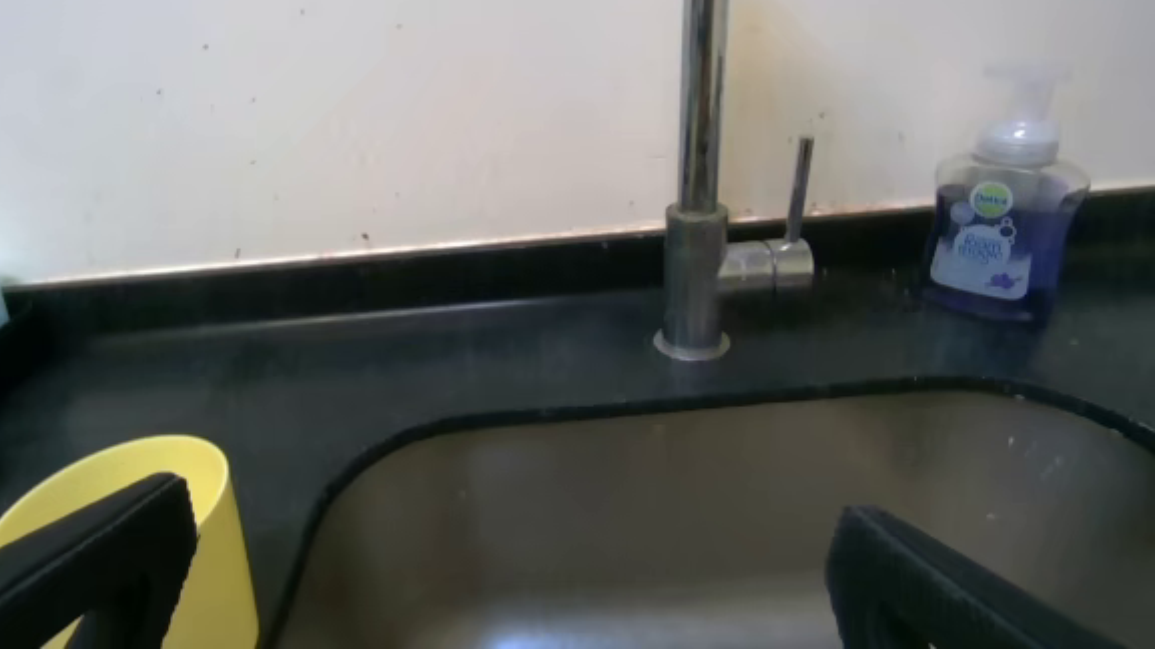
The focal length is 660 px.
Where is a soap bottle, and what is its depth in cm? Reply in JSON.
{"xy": [1009, 191], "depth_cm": 40.4}
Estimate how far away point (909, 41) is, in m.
0.45
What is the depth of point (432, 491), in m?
0.37
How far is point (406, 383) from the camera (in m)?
0.42
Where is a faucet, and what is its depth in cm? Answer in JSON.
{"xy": [716, 267], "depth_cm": 39.5}
